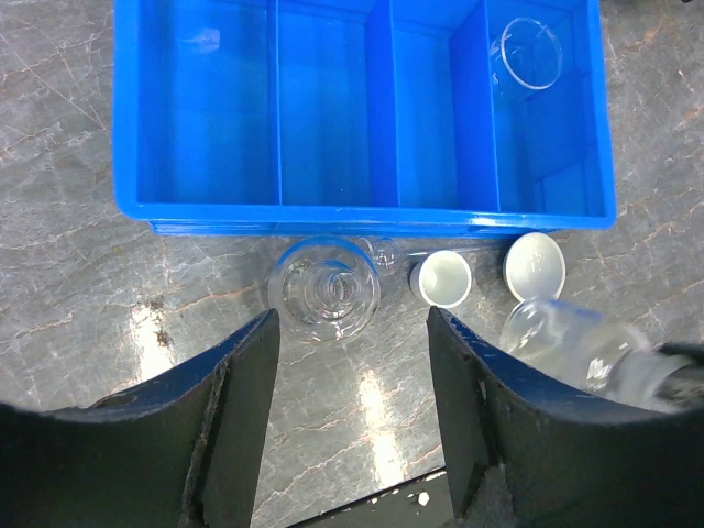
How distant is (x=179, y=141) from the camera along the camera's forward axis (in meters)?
0.32

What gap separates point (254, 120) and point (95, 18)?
13.2cm

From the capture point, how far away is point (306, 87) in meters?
0.35

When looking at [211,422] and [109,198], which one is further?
[109,198]

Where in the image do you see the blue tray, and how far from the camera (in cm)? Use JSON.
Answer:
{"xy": [198, 215], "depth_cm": 23.8}

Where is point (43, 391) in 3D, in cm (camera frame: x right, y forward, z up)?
(-20.9, 28.3, -8.3)

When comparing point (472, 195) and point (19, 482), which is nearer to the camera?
point (19, 482)

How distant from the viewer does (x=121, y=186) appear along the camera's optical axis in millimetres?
231

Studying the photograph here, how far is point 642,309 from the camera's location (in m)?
0.44

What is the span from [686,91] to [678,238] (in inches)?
6.83

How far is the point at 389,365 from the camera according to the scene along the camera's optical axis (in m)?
0.36

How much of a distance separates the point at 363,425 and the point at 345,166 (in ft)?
0.69

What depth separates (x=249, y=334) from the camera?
0.12 m

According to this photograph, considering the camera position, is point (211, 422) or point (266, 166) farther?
point (266, 166)

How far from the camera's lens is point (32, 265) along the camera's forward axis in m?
0.29

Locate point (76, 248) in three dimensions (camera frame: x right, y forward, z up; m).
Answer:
(-0.195, 0.295, 0.012)

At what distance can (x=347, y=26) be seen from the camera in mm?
366
